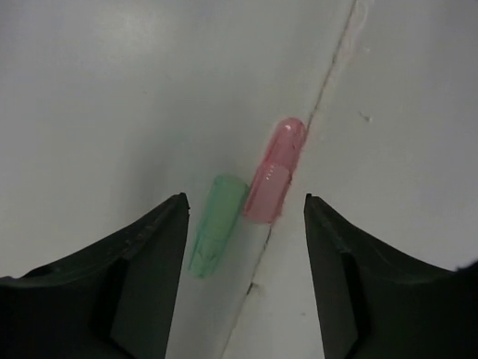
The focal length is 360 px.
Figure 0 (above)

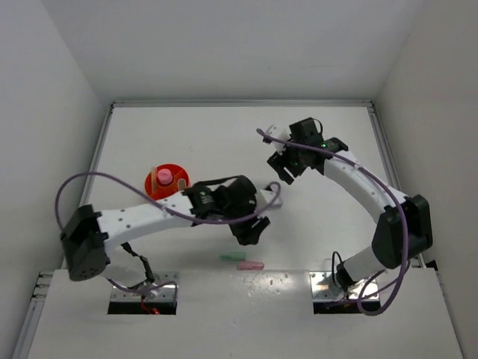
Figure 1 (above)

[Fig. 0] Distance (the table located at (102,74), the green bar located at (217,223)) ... 132 mm
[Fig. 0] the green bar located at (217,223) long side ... 87 mm
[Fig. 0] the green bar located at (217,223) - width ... 26 mm
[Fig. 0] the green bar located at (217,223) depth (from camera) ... 276 mm
